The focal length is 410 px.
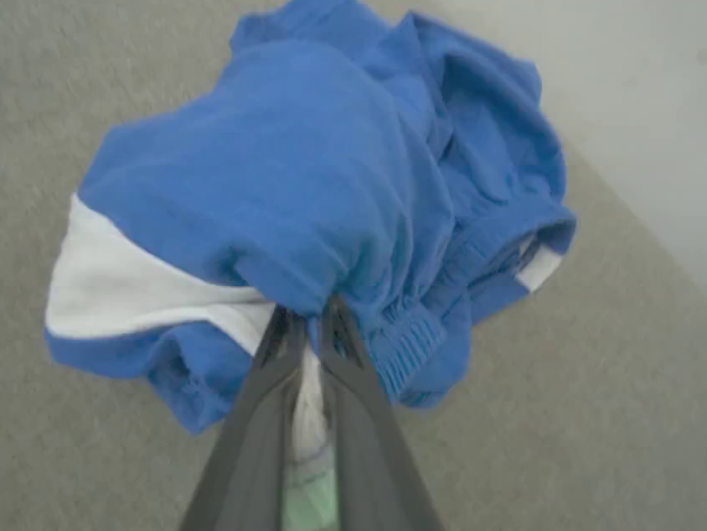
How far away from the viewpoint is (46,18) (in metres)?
0.176

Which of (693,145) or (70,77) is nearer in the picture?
(70,77)

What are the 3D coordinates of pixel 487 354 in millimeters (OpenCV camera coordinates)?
(61, 41, 202)

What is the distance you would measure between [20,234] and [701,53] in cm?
42.6

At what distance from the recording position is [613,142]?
380 millimetres

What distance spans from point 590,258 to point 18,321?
0.940ft

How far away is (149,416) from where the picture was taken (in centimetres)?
14.5

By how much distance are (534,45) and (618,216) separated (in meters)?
0.185

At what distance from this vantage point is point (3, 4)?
17.2 cm

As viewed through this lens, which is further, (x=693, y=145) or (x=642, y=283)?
(x=693, y=145)

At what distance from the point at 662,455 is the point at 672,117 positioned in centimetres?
25.7

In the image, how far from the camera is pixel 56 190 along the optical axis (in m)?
0.156

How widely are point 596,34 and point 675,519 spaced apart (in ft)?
1.093

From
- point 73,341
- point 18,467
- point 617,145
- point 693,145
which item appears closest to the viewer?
point 73,341

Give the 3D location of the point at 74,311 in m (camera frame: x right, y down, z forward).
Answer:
(-0.072, 0.012, 0.101)

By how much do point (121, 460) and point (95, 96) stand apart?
15.3cm

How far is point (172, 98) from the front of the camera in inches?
7.29

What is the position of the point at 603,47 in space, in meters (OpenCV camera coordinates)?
(0.199, -0.174, 0.341)

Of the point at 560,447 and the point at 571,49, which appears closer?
the point at 560,447

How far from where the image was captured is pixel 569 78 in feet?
1.222

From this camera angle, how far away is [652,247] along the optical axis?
28.9 centimetres

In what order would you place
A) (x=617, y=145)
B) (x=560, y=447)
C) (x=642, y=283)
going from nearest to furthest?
(x=560, y=447) → (x=642, y=283) → (x=617, y=145)

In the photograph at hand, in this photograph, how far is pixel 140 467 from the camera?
5.55 inches
